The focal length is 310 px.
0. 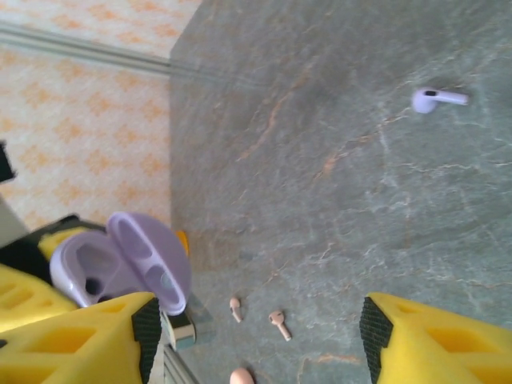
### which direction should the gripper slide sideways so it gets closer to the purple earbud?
right

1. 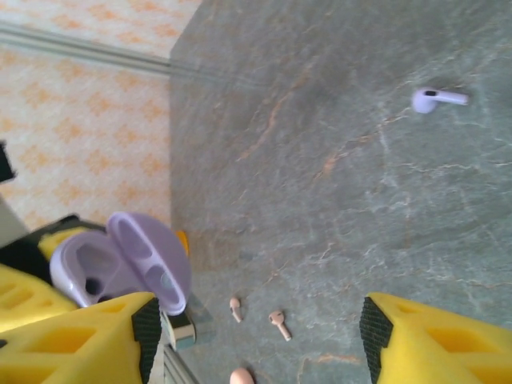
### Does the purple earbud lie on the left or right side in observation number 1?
right

